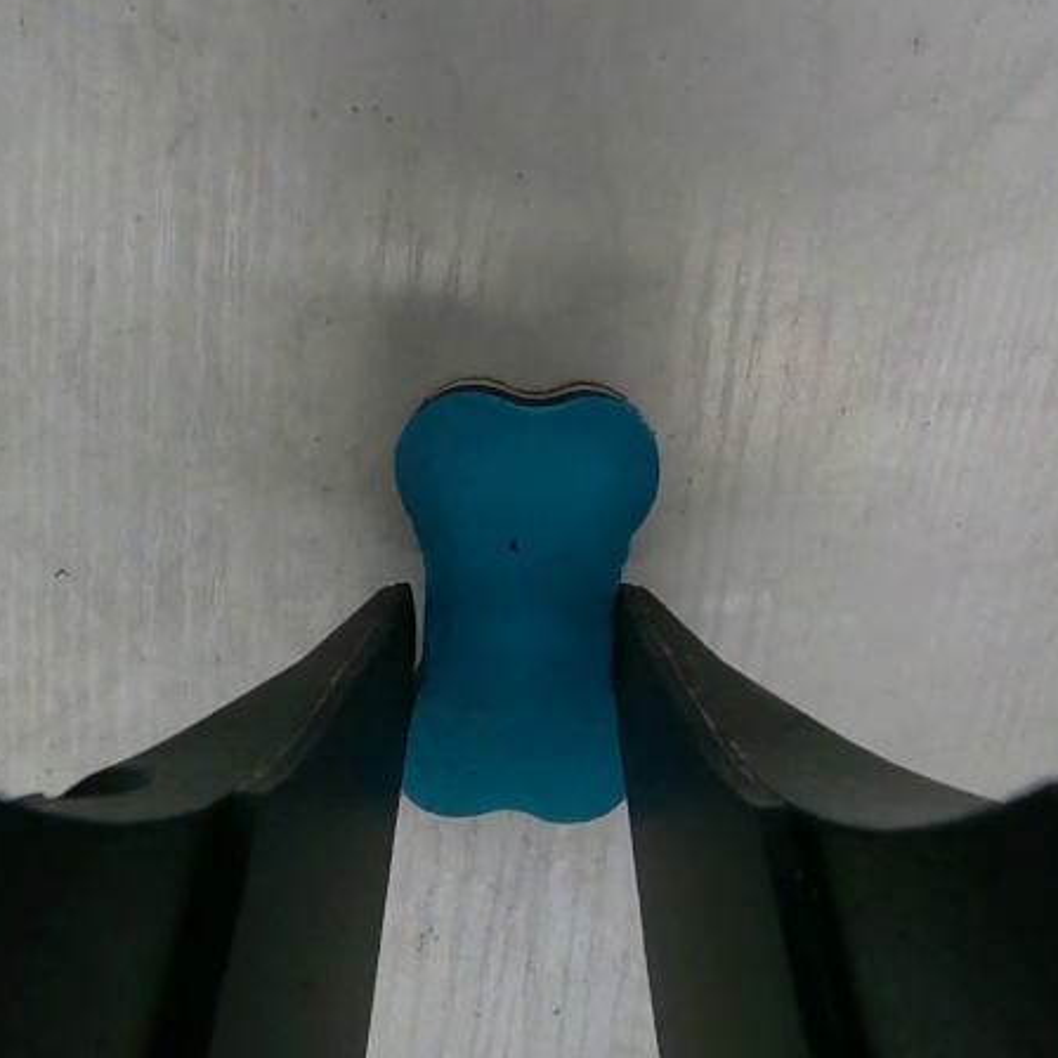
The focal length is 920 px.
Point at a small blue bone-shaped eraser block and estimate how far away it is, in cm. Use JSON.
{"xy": [527, 490], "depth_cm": 13.8}
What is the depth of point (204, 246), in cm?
14.7
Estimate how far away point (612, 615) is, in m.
0.148
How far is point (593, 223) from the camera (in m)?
0.146
